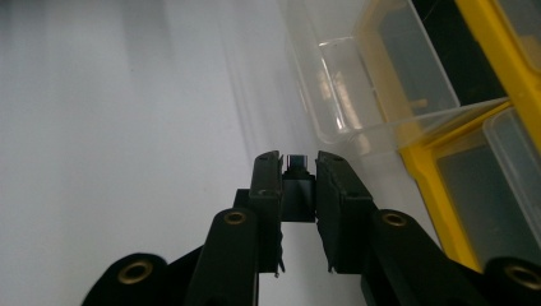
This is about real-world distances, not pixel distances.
The direct distance between the spot at pixel (385, 103) and the spot at pixel (472, 124) works out to 80 millimeters.
The direct distance between the spot at pixel (443, 145) and the spot at pixel (416, 189) works out to 48 millimeters.
The direct distance between the spot at pixel (260, 213) and the spot at pixel (536, 212) works out to 153 millimeters.
Of the spot at pixel (443, 145) and the spot at pixel (472, 124), the one farther from the camera is the spot at pixel (443, 145).
